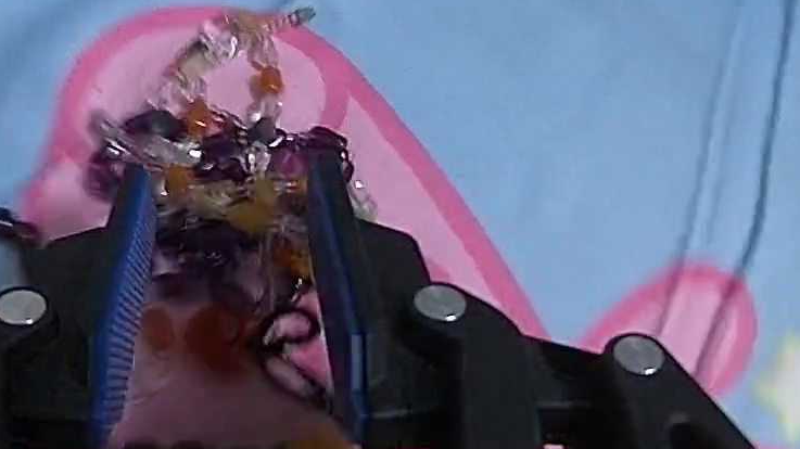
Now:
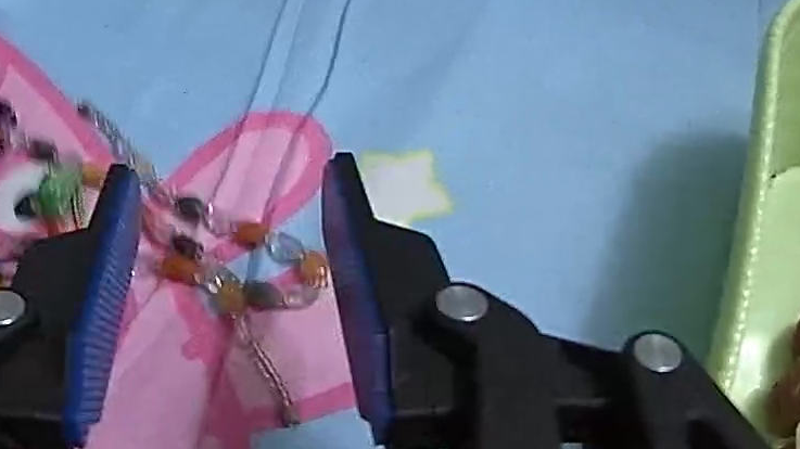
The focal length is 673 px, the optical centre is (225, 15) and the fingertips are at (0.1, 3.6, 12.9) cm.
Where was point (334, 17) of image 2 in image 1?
[755, 145]
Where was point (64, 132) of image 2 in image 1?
[436, 221]
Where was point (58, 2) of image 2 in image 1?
[420, 17]
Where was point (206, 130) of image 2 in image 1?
[636, 270]
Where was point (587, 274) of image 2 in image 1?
out of view
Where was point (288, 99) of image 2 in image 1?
[716, 247]
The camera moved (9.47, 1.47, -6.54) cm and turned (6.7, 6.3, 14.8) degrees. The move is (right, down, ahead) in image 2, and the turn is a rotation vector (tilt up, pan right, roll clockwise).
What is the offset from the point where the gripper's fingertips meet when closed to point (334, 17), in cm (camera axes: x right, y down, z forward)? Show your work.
Same point in image 1: (755, 145)
Lens distortion: too large to triangulate
Estimated depth ≈ 20.6 cm
Right of the camera = (x - centre x) · depth / focal length = (334 - 225) · 20.6 / 673 = 3.3 cm
Down from the camera = (y - centre y) · depth / focal length = (17 - 15) · 20.6 / 673 = 0.1 cm
Offset = (right, down, depth) - fingertips = (3.3, 0.1, 20.6) - (0.1, 3.6, 12.9) = (3.2, -3.5, 7.7) cm
Between the fingers? no
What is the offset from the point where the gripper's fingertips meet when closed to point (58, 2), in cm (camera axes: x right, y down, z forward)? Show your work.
Same point in image 1: (420, 17)
Lens distortion: small
With the camera's turn undone = (420, 17) rotated by (-6.7, -6.3, -14.8) degrees = (347, 55)
Shift in x = 347 - 58 = 289 px
Pixels from centre = 347 - 225 = 122 px
Depth = (focal length · move right - pixels from centre · move ahead) / shift = (673 · 9.47 - 122 · (-6.54)) / 289 = (6373.31 - (-797.88)) / 289 = 7171.19 / 289 = 24.8 cm
Right of the camera = (x - centre x) · depth / focal length = (58 - 225) · 24.8 / 673 = -6.2 cm
Down from the camera = (y - centre y) · depth / focal length = (2 - 15) · 24.8 / 673 = -0.5 cm
Offset = (right, down, depth) - fingertips = (-6.2, -0.5, 24.8) - (0.1, 3.6, 12.9) = (-6.3, -4.1, 11.9) cm
Between the fingers? no
